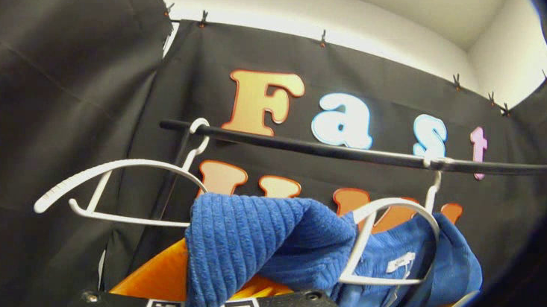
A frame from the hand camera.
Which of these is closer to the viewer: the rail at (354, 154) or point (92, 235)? It looks like the rail at (354, 154) is nearer.
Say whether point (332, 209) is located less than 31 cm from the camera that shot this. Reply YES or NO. NO.
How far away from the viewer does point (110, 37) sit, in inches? About 20.5 in.
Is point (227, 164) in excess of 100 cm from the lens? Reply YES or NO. NO.
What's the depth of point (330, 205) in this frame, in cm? That's 70.8 cm.
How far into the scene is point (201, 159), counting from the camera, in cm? It's 73.1 cm away.
